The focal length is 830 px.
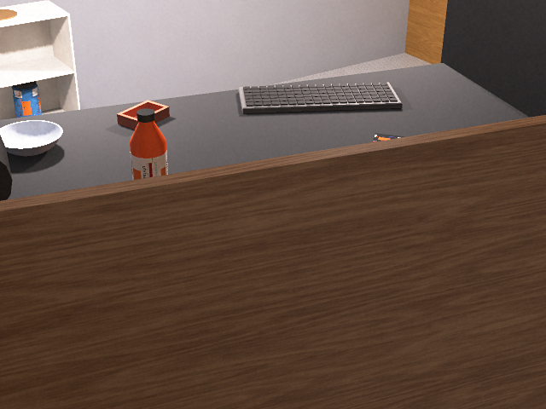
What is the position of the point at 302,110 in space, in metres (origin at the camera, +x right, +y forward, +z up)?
(0.065, 1.845, 0.209)

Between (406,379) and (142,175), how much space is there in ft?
1.964

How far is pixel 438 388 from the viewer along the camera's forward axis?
3.569 feet

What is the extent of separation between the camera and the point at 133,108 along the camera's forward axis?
70.85 inches

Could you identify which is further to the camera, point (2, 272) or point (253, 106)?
point (253, 106)

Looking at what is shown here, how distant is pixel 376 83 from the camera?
1959mm

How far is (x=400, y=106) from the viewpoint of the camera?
1865 millimetres

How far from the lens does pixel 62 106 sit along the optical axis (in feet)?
8.985

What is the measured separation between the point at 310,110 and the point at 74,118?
20.33 inches

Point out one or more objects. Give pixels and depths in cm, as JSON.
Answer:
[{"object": "tray", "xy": [130, 117], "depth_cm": 175.8}, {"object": "bowl", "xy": [30, 137], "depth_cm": 170.2}]

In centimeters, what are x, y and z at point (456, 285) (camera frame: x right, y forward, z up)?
(22.3, 101.1, -9.9)

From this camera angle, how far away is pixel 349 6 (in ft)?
14.790

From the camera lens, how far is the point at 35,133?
170.7 cm

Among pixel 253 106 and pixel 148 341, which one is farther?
pixel 253 106

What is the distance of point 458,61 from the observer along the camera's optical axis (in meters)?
2.065

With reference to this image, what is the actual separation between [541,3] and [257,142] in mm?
659

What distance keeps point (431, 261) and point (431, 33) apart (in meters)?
3.892

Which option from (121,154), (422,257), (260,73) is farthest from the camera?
(260,73)
